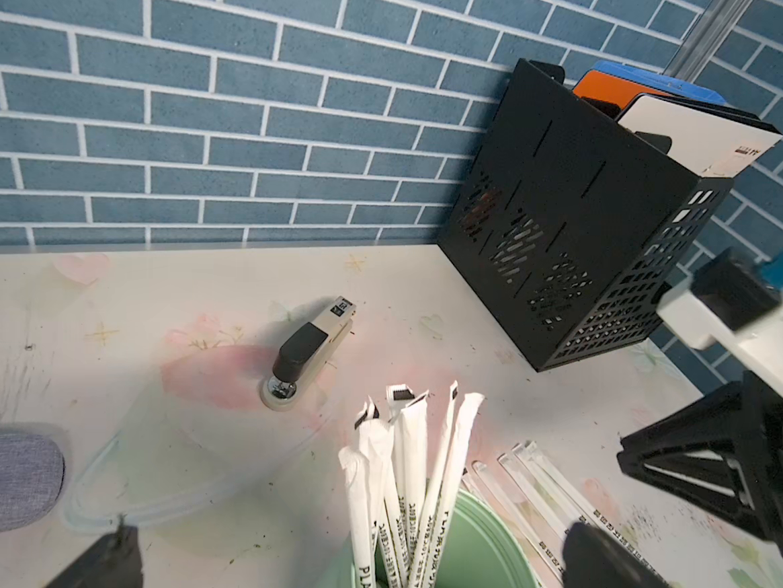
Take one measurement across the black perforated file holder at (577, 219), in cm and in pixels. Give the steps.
Physical span ≈ 26.7 cm
Edges: (512, 338), (622, 127)
Span in the image = √((622 − 512)² + (338 − 127)²) = 238 px
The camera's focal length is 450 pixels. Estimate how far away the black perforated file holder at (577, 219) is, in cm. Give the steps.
Depth = focal length × physical span ÷ span in the image = 450 × 26.7 ÷ 238 = 50.5 cm
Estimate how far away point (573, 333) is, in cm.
53.3
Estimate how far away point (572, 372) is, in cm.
61.8
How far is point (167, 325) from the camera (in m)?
0.467
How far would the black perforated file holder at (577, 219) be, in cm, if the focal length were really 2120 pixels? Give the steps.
Depth = focal length × physical span ÷ span in the image = 2120 × 26.7 ÷ 238 = 237.8 cm
